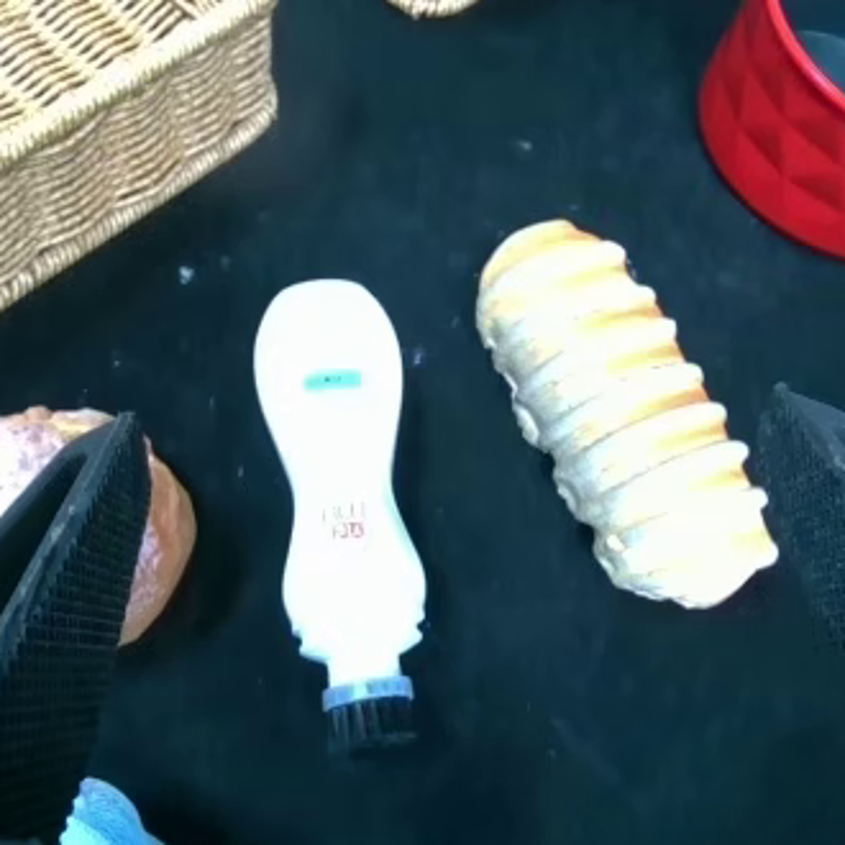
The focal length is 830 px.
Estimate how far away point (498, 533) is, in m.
0.28
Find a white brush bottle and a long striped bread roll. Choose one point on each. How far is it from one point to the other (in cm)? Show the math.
White brush bottle: pixel (326, 344), depth ≈ 26.7 cm
Long striped bread roll: pixel (620, 413), depth ≈ 27.0 cm
Difference in the image plane ≈ 9.8 cm
Depth difference = 27.0 - 26.7 = 0.3 cm
Total distance = sqrt(difference in the image plane^2 + depth difference^2) = sqrt(9.8^2 + 0.3^2) = 9.8 cm
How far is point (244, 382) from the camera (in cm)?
29.6
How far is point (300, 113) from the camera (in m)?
0.34
